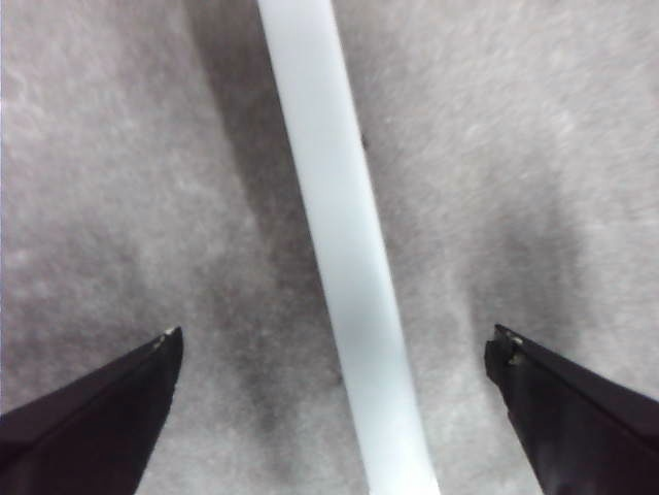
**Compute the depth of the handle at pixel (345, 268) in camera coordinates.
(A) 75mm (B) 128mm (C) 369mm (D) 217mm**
B

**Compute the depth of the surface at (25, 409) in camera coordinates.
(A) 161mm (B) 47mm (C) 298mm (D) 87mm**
D

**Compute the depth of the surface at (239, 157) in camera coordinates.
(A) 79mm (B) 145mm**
B

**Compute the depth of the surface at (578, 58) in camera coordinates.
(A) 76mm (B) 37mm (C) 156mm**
C

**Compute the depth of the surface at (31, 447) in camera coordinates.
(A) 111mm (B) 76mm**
B

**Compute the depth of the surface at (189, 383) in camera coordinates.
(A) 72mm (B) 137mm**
B

